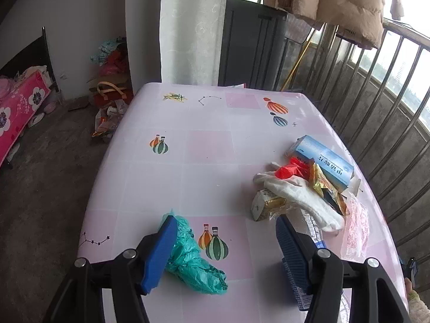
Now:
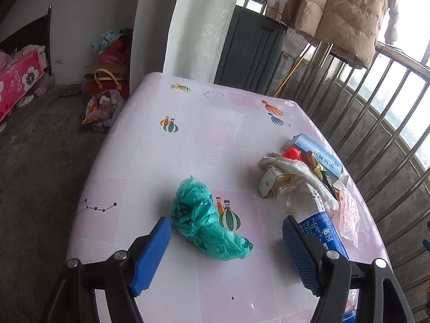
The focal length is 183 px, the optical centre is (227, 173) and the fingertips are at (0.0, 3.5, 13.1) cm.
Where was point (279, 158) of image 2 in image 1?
[270, 179]
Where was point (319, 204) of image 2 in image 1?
[313, 232]
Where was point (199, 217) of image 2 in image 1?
[175, 257]
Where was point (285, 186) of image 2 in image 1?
[277, 210]
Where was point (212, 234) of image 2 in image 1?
[186, 275]
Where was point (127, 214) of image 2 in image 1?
[119, 246]
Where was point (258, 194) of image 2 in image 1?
[250, 217]
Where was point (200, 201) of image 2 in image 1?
[176, 240]
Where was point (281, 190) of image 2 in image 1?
[274, 214]
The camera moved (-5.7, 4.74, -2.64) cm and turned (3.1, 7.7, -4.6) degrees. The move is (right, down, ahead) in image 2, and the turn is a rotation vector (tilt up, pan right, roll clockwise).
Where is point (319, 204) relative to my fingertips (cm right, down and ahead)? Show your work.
In image 1: (313, 232)
Lens distortion: too large to triangulate
Depth ≈ 23.3 cm
Right of the camera ≈ 13.0 cm
Down from the camera ≈ 4.5 cm
Offset = (right, down, depth) − fingertips = (13.0, 4.5, 23.3) − (0.0, 3.5, 13.1) = (13.0, 1.0, 10.2) cm
Would the fingertips close on that exact spot? no
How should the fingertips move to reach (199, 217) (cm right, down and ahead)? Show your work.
In image 1: (175, 257)
Lens distortion: too large to triangulate
Depth ≈ 18.9 cm
Right of the camera ≈ -3.0 cm
Down from the camera ≈ 4.8 cm
Offset = (right, down, depth) − fingertips = (-3.0, 4.8, 18.9) − (0.0, 3.5, 13.1) = (-3.0, 1.3, 5.8) cm
Would the fingertips close on that exact spot? no
